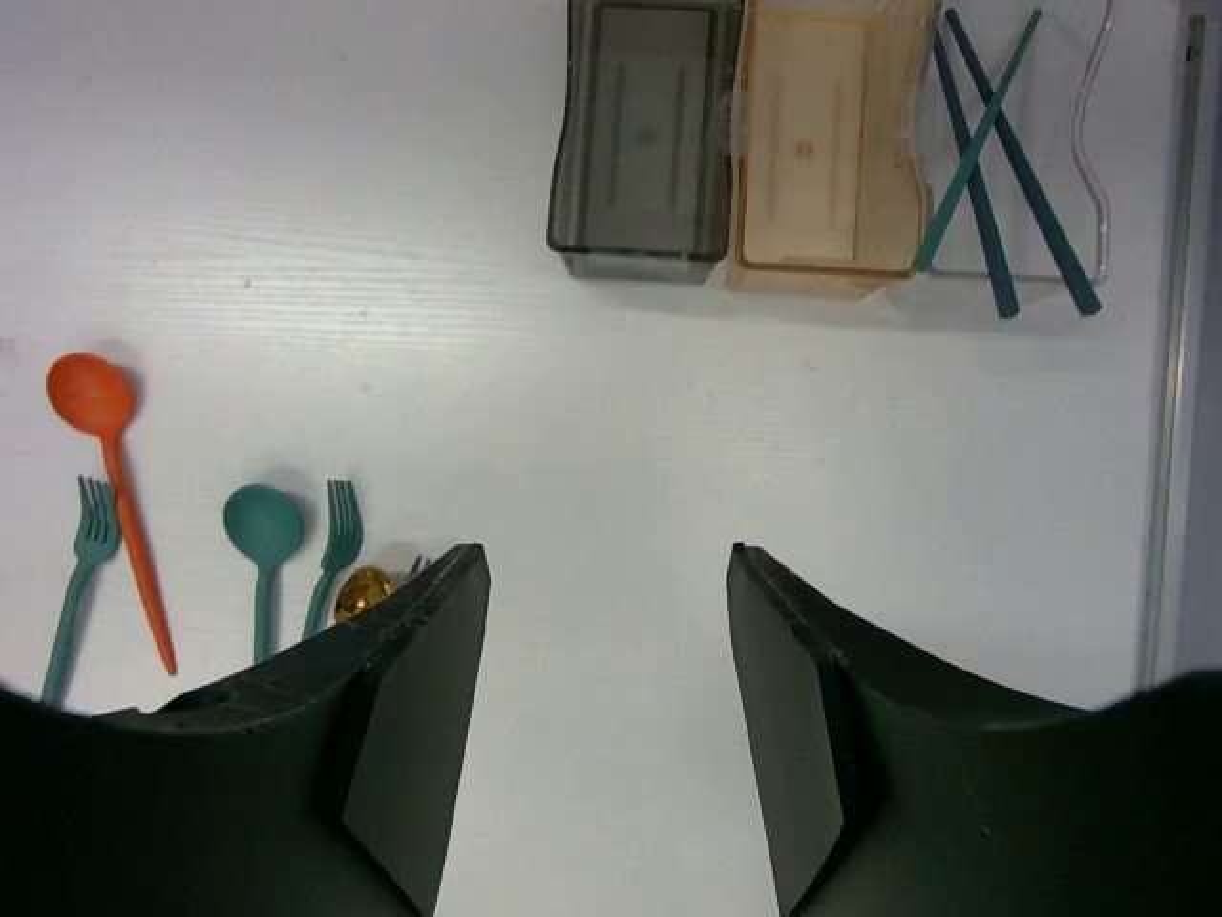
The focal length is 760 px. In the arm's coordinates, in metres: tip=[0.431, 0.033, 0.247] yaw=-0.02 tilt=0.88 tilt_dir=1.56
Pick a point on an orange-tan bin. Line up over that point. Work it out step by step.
Orange-tan bin: at (820, 142)
Spot straight below the gripper: (617, 505)
Error right in the picture ~ 0.106 m
Error up in the picture ~ 0.189 m
Picture right, in the arm's axes = (cos(yaw), sin(yaw)) = (cos(-0.02), sin(-0.02)) = (1.000, -0.020)
Picture up, in the arm's axes = (-sin(yaw), cos(yaw)) = (0.020, 1.000)
Move = error right * picture right + error up * picture up = 0.106 * (1.000, -0.020) + 0.189 * (0.020, 1.000) = (0.110, 0.187) m
New position = tip + move = (0.431, 0.033) + (0.110, 0.187) = (0.541, 0.220) m
Length of the move = sqrt(0.110**2 + 0.187**2) = 0.217 m
Lined up already (within 0.02 m)? 0.217 >= 0.02, so no
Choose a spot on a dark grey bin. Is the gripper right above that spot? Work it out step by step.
Dark grey bin: at (640, 134)
Spot straight below the gripper: (617, 505)
Error right in the picture ~ 0.013 m
Error up in the picture ~ 0.194 m
Picture right, in the arm's axes = (cos(yaw), sin(yaw)) = (cos(-0.02), sin(-0.02)) = (1.000, -0.020)
Picture up, in the arm's axes = (-sin(yaw), cos(yaw)) = (0.020, 1.000)
Move = error right * picture right + error up * picture up = 0.013 * (1.000, -0.020) + 0.194 * (0.020, 1.000) = (0.017, 0.194) m
New position = tip + move = (0.431, 0.033) + (0.017, 0.194) = (0.448, 0.227) m
Length of the move = sqrt(0.017**2 + 0.194**2) = 0.195 m
Lined up (within 0.02 m)? 0.195 >= 0.02, so no
